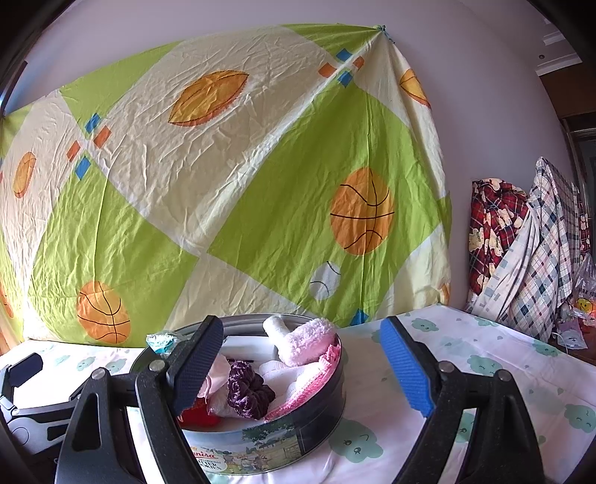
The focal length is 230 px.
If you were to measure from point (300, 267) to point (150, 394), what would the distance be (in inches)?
14.34

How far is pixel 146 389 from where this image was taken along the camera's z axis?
0.05 meters

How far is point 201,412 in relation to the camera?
0.588 feet

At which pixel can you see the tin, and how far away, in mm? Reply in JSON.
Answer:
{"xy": [317, 413], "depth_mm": 160}

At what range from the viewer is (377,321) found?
1.420 feet

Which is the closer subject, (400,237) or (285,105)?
(285,105)

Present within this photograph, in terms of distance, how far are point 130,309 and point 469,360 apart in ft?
1.89

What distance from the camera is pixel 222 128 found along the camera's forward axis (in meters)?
0.33

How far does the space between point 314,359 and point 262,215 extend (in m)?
0.25

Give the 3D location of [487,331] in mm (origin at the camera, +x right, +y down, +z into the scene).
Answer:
(328, 133, 286)

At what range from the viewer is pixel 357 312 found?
0.44 meters

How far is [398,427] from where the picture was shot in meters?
0.17

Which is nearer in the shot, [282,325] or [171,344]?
[171,344]

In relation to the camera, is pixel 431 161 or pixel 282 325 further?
pixel 431 161

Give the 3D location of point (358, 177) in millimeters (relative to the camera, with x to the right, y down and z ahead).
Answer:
(109, -148, 404)

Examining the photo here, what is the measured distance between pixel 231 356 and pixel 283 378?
11.9 cm

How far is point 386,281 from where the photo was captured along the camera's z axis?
440mm

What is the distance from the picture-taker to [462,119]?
457 mm
